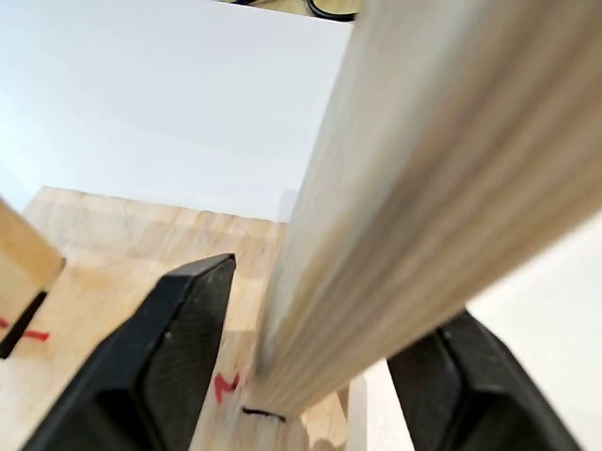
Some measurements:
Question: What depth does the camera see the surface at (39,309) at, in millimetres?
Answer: 102

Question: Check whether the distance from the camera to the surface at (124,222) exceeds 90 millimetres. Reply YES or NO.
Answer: YES

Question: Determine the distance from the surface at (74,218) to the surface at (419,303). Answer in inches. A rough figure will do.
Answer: 6

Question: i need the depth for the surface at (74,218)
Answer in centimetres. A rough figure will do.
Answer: 12

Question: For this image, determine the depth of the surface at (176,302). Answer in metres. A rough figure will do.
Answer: 0.06

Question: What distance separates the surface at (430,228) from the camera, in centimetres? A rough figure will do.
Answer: 4

